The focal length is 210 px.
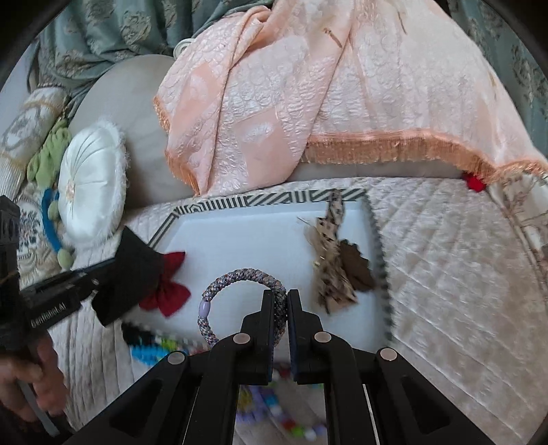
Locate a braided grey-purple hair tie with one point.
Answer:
(240,274)

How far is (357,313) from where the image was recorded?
0.607 feet

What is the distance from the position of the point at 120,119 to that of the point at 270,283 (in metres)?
0.617

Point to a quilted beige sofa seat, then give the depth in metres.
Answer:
(445, 260), 0.194 metres

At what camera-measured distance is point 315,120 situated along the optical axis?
0.994ft

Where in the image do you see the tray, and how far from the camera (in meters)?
(240, 233), 0.311 meters

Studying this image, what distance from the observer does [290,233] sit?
11.30 inches

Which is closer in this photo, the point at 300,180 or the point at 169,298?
the point at 169,298

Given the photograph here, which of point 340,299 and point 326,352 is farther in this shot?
point 340,299

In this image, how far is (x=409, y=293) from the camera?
0.185 metres

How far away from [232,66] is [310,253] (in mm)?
390

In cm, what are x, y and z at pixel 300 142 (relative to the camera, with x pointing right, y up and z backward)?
(4.2, 16.9, -32.5)

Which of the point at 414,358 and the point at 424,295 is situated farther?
the point at 424,295

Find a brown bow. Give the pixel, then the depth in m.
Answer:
[356, 270], 0.191 m

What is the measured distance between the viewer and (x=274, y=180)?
0.388 metres

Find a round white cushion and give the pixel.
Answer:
(91, 185)

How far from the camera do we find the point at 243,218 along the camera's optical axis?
0.337m

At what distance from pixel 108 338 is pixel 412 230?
18.16 inches

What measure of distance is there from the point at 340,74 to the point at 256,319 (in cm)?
36.2

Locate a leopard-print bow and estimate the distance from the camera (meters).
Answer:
[331, 270], 0.180 meters

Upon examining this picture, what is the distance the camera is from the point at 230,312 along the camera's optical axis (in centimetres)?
21.9

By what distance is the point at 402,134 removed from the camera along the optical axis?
273mm

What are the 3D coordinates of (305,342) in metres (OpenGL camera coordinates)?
(0.012, -0.039, -0.076)
